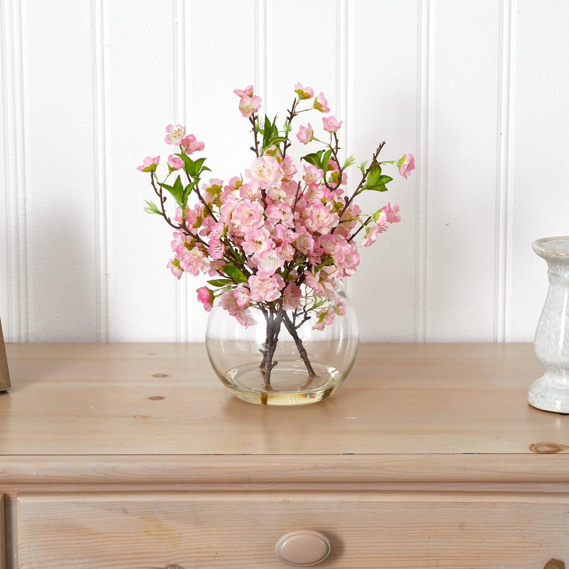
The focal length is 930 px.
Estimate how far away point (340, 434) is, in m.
0.825
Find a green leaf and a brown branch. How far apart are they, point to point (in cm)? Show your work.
Green leaf: at (267, 131), depth ≈ 86.4 cm
Brown branch: at (361, 181), depth ≈ 89.0 cm
Difference across the image ≈ 10.0 cm
Depth difference = 89.0 - 86.4 = 2.6 cm
Distance = sqrt(difference across the image^2 + depth difference^2) = sqrt(10.0^2 + 2.6^2) = 10.3 cm
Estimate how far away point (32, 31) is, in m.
1.121
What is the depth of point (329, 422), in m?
0.854
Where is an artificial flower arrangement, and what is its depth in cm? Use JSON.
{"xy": [272, 222], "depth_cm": 83.7}
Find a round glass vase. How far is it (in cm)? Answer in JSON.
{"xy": [285, 355], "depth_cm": 89.3}
